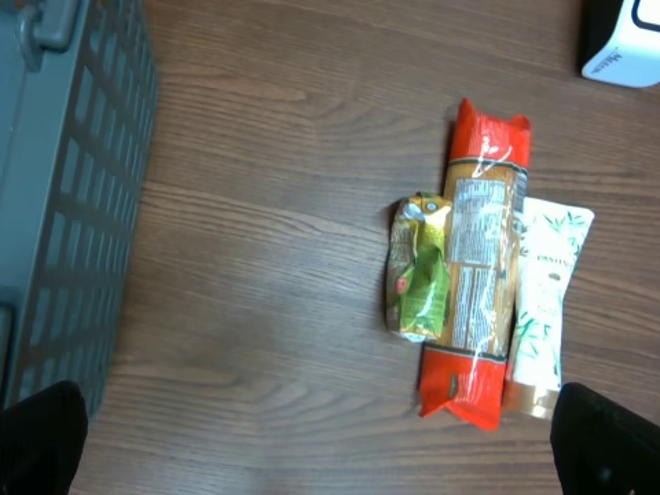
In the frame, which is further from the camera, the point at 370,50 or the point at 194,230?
the point at 370,50

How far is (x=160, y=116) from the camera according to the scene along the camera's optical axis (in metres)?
0.429

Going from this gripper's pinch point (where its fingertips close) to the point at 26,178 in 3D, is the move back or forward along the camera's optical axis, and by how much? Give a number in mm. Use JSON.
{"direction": "forward", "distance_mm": 70}

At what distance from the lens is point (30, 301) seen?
0.556ft

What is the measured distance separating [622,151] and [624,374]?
0.238 meters

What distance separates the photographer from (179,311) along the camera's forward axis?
0.415m

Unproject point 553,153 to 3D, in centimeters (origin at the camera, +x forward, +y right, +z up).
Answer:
(48.4, 23.8, 10.1)

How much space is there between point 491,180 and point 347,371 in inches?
8.95

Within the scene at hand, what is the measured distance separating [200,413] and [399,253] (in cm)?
23.7

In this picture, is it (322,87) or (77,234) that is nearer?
(77,234)

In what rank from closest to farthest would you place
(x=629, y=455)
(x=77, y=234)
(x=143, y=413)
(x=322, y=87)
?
1. (x=629, y=455)
2. (x=77, y=234)
3. (x=143, y=413)
4. (x=322, y=87)

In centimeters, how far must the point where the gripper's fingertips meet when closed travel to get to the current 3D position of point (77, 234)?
18.6

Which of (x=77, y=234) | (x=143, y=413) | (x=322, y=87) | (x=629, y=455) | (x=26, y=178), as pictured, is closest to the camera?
(x=629, y=455)

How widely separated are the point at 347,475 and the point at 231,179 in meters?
0.305

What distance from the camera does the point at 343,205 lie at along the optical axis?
446mm

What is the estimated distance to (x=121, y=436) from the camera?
1.308 ft

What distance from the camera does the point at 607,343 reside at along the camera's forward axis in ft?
1.547

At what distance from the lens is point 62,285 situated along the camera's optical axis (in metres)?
0.213

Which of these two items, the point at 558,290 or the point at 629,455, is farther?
the point at 558,290

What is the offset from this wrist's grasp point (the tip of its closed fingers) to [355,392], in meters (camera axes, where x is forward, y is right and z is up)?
(0.336, 0.029, -0.106)

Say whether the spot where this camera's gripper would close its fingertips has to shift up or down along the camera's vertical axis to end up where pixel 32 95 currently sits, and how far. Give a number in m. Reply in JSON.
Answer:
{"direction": "up", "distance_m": 0.092}

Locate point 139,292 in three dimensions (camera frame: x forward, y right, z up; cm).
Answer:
(41.1, -17.9, -4.2)

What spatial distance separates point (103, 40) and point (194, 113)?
0.712 ft

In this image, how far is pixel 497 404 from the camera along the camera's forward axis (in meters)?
0.414

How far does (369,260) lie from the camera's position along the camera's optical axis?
445mm

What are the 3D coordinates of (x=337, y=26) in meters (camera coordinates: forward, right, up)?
(0.463, 0.007, 0.229)

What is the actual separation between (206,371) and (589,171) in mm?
447
